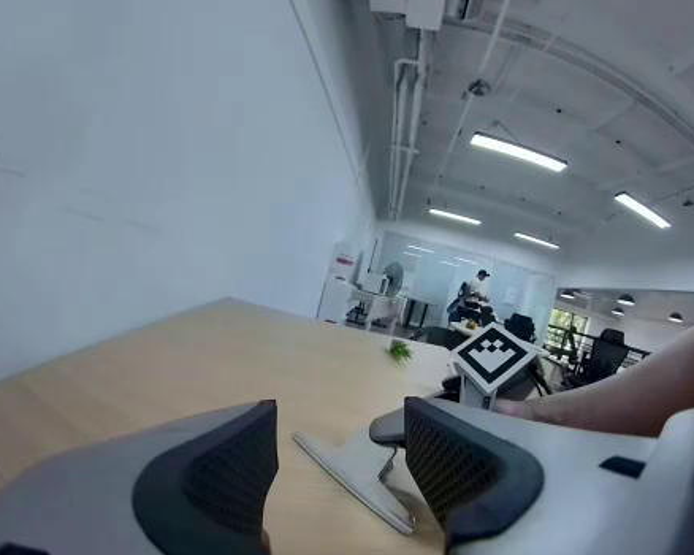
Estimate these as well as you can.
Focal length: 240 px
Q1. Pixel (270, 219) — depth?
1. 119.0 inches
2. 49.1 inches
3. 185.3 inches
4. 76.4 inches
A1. 2

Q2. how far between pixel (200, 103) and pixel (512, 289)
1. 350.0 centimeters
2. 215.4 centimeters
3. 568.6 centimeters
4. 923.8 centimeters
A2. 3

